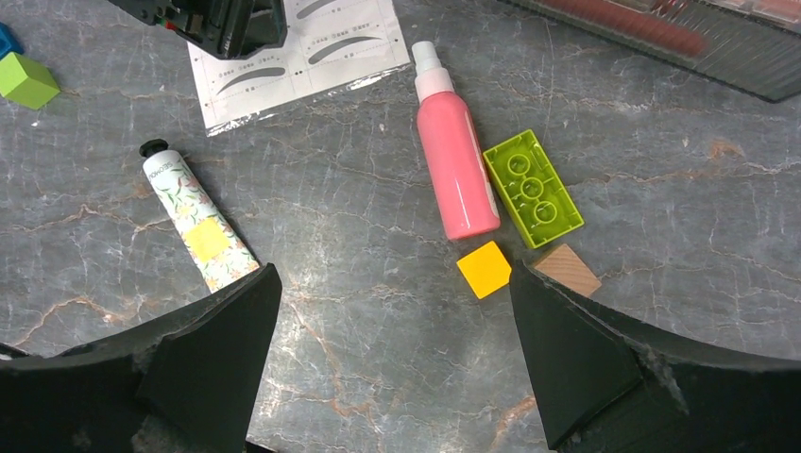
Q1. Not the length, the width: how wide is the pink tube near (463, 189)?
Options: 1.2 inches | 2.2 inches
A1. 1.2 inches

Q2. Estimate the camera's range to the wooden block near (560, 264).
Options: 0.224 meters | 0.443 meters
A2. 0.224 meters

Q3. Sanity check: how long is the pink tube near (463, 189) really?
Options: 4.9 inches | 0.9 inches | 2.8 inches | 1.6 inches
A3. 4.9 inches

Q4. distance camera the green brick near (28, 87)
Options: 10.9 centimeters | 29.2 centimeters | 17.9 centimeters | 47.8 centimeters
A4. 29.2 centimeters

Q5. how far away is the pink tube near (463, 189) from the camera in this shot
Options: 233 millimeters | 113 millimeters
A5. 233 millimeters

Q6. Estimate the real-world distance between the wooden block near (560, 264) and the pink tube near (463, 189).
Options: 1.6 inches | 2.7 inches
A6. 2.7 inches

